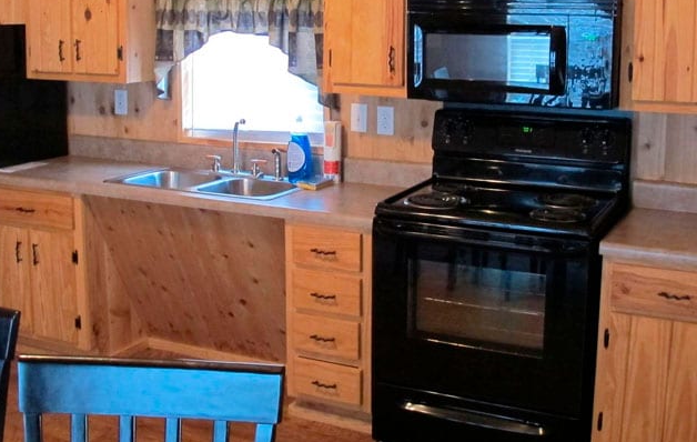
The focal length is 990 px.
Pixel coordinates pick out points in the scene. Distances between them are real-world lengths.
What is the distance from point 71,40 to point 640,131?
2402 mm

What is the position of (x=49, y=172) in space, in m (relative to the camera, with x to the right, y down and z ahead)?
(-1.30, -0.21, 4.32)

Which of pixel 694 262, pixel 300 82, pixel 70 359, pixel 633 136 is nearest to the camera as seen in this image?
pixel 70 359

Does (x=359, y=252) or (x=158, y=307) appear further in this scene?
(x=158, y=307)

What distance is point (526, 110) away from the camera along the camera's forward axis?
3658 mm

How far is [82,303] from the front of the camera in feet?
13.9

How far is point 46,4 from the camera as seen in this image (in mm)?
4275

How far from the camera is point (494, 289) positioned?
3266 millimetres

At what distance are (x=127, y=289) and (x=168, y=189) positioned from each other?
0.76 m

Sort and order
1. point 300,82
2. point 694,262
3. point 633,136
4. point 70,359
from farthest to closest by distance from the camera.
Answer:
1. point 300,82
2. point 633,136
3. point 694,262
4. point 70,359

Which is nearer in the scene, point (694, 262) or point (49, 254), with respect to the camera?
point (694, 262)

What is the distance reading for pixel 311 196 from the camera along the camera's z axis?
3.84 metres

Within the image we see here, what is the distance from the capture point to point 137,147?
15.1ft

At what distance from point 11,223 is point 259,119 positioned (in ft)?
3.77

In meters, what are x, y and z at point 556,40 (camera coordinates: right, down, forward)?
(0.70, -0.60, 3.26)

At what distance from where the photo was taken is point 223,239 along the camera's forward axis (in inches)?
158

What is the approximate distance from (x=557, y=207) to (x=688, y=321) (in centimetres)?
58

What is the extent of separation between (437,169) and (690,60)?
3.51ft

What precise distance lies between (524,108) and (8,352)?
2.30 metres

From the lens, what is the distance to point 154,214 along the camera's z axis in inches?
161

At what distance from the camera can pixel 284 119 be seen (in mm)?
4297

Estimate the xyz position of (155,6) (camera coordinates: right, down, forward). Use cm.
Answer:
(-84, -93, 428)

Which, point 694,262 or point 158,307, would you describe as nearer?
point 694,262
